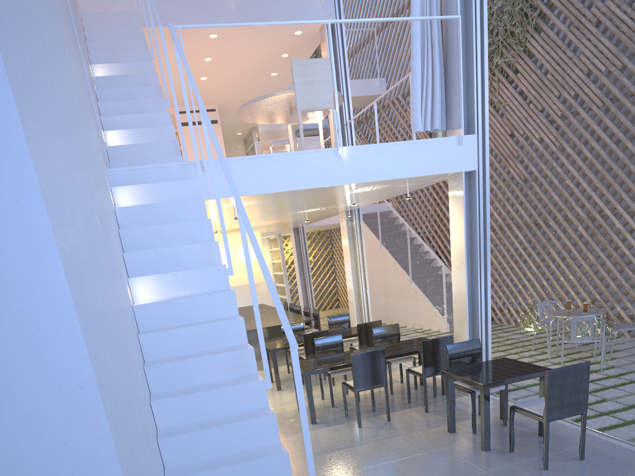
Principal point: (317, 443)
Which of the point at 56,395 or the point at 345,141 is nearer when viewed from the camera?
the point at 56,395

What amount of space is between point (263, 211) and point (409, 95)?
144 inches

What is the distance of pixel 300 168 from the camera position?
243cm

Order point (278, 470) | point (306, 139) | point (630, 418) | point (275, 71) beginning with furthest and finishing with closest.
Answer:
1. point (275, 71)
2. point (306, 139)
3. point (630, 418)
4. point (278, 470)

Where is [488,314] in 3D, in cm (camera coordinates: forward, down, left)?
(296, -75, -99)

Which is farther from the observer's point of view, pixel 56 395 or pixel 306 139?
pixel 306 139

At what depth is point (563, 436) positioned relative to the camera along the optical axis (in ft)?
7.70

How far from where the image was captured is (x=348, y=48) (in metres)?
6.57

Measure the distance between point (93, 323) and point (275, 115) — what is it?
281cm

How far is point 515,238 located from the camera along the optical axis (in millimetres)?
4773

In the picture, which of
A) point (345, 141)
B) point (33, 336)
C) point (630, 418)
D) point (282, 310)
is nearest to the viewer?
point (33, 336)

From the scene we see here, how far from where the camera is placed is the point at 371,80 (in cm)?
595

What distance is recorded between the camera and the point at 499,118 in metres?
4.58

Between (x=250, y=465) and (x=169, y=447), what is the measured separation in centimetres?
25

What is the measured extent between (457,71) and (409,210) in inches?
153

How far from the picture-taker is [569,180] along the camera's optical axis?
4.10m

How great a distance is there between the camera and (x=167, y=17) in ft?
11.8

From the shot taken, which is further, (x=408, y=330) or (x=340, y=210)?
(x=408, y=330)

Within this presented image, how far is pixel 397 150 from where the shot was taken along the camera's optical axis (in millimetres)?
2537

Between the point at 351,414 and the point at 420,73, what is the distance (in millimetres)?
1780

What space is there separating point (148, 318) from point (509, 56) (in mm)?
4379

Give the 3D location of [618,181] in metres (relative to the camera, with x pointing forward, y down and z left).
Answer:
(5.16, -2.65, -3.04)

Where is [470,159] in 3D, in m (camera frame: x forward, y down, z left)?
(2.66, -1.48, -0.80)
